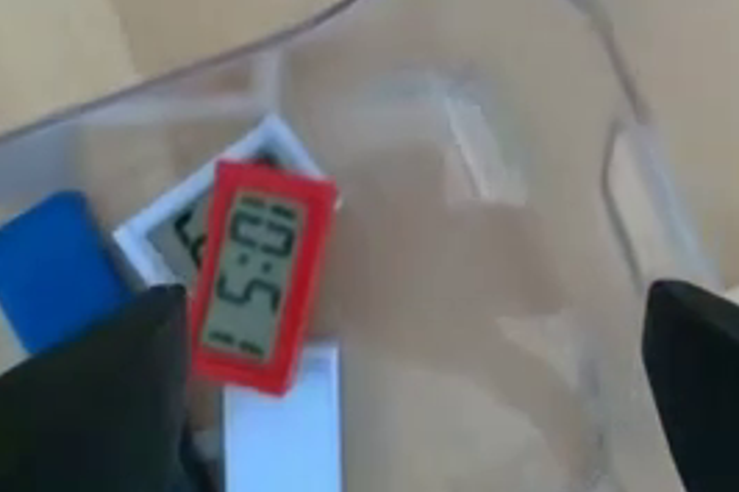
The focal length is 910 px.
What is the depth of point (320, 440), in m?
0.270
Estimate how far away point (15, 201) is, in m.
0.298
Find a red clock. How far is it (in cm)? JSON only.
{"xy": [270, 218], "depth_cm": 25.6}
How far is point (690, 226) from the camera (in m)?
0.285
